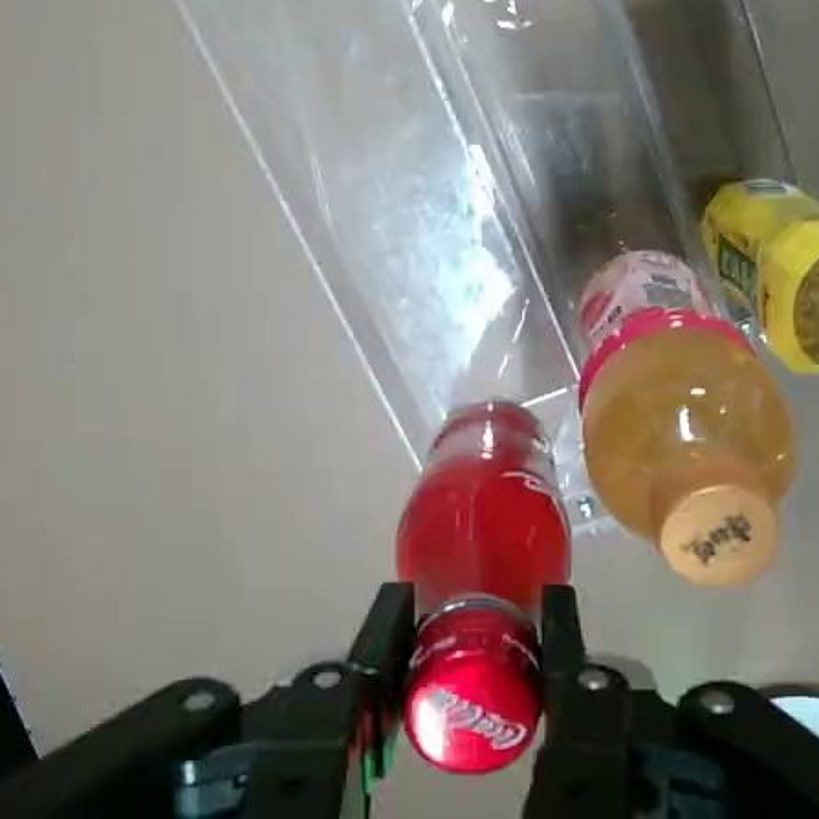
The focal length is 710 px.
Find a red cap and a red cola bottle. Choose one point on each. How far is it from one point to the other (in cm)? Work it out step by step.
Red cap: at (471, 700), depth ~ 12.0 cm
Red cola bottle: at (484, 535), depth ~ 16.7 cm
Offset in the image plane ~ 1.8 cm
Depth offset = 16.7 - 12.0 = 4.7 cm
Straight-line distance = sqrt(offset in the image plane**2 + depth offset**2) = sqrt(1.8**2 + 4.7**2) = 5.0 cm
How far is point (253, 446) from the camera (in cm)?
51.4
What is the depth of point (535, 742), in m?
0.553
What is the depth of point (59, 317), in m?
0.490
